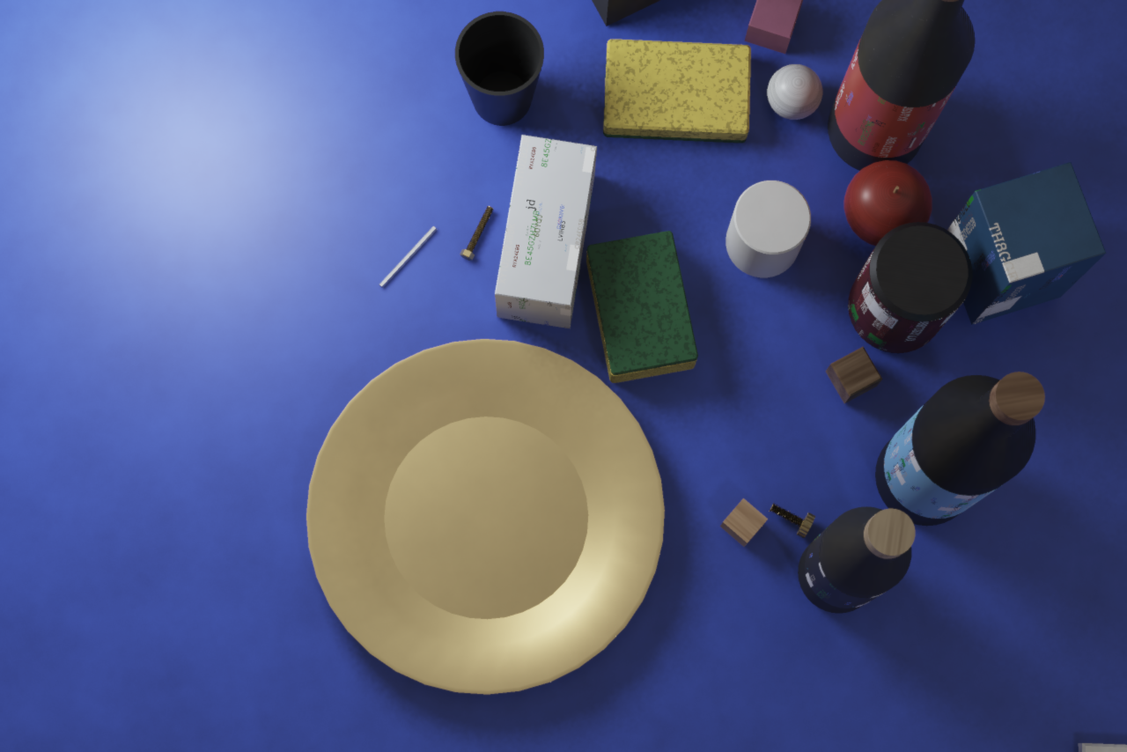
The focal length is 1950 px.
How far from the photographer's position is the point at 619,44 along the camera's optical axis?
152.2cm

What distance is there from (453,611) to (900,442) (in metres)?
0.351

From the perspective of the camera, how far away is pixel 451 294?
4.936ft

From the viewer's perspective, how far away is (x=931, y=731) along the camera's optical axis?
1.438m

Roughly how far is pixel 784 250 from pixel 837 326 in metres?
0.093

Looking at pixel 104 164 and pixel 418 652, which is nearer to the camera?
pixel 418 652

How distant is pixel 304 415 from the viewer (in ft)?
4.866

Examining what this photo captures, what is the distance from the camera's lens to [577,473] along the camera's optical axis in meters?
1.472

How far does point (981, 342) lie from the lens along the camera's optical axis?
4.923ft

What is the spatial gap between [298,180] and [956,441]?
56.3cm

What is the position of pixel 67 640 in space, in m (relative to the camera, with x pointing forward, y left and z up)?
(1.445, 0.367, -0.196)

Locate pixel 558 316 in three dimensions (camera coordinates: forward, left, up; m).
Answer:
(1.467, 0.004, 0.045)

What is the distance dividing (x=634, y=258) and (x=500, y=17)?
20.6 centimetres

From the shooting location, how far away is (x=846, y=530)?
130.4 cm

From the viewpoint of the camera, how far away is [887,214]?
146.2cm
